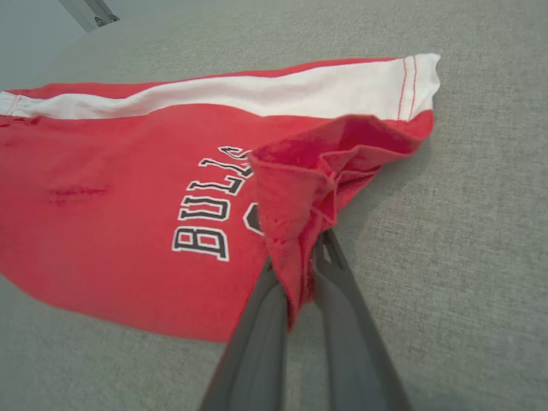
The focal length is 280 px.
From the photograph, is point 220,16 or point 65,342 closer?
point 65,342

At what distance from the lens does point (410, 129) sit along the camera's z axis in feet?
0.42

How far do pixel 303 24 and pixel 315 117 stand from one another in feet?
0.44

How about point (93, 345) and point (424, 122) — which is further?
point (93, 345)

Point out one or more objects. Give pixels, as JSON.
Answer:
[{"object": "red cloth", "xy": [295, 228]}]

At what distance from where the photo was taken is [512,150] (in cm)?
12.1

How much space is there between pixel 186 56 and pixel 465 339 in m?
0.30

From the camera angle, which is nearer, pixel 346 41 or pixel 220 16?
pixel 346 41

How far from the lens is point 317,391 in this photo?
0.360ft

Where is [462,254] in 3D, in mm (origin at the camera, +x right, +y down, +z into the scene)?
(77, 20, 110)

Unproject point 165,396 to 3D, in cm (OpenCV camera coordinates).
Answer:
(-5.1, 8.9, 13.4)

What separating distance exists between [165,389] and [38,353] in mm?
101

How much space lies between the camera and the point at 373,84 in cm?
14.8

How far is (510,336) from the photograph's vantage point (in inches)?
3.68

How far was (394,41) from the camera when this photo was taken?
0.615ft

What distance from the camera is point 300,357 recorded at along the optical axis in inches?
4.60

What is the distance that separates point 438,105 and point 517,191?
0.06 m

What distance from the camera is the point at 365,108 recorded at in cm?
14.5
